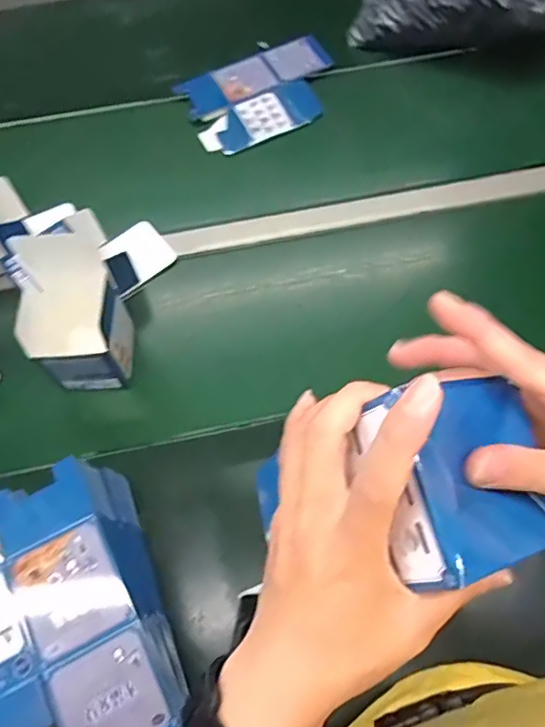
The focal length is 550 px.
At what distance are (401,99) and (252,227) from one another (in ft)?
1.101

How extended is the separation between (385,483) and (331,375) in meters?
0.528

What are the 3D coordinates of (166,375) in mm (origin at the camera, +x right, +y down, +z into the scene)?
(-138, 15, 705)

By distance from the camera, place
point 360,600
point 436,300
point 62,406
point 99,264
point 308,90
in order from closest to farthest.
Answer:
point 360,600
point 436,300
point 99,264
point 62,406
point 308,90

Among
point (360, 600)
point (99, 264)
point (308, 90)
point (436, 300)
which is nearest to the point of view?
point (360, 600)

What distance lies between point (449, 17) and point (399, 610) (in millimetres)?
850

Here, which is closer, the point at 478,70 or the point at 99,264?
the point at 99,264

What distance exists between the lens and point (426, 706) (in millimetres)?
356

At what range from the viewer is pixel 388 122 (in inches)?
33.80

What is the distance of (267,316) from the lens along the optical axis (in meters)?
0.714

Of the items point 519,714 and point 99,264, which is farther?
point 99,264

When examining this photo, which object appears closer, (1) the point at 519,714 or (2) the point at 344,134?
(1) the point at 519,714

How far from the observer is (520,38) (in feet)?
2.581

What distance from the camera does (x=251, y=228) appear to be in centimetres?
74.5

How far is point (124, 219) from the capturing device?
953 millimetres

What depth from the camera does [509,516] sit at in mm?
248

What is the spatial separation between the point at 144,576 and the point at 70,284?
29.4 centimetres

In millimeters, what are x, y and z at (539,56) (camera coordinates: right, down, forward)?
(397, -456, 810)

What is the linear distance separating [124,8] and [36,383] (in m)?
0.603

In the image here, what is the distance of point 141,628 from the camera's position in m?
0.426

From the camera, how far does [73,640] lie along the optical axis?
0.424 meters

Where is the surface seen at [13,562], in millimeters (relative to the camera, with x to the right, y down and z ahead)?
(-212, 162, 445)

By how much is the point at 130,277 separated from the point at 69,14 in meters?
0.494
